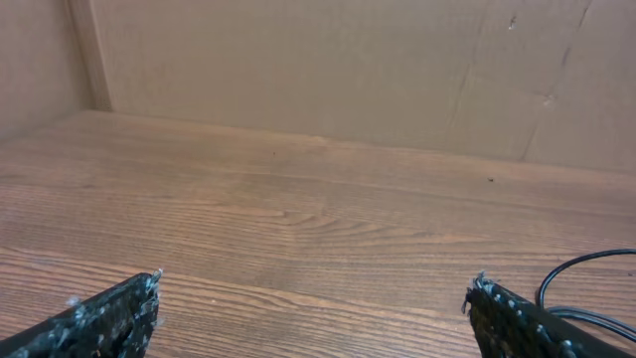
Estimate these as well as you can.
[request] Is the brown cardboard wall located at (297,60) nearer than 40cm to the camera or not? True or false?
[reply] false
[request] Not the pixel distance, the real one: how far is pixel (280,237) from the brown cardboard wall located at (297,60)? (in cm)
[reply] 34.7cm
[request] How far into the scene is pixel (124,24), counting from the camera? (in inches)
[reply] 23.2in
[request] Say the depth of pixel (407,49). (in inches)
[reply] 21.4in
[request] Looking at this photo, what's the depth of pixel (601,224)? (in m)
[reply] 0.438m
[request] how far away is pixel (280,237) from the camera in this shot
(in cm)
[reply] 37.1cm
